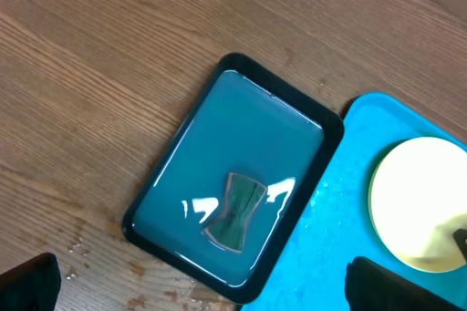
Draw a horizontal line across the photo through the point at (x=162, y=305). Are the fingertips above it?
yes
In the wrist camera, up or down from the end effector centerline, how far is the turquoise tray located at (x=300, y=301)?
down by 0.264 metres
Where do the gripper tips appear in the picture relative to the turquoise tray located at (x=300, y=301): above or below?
above
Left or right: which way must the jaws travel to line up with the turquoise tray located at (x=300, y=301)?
right
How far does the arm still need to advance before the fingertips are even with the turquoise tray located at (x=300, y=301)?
0.202 metres
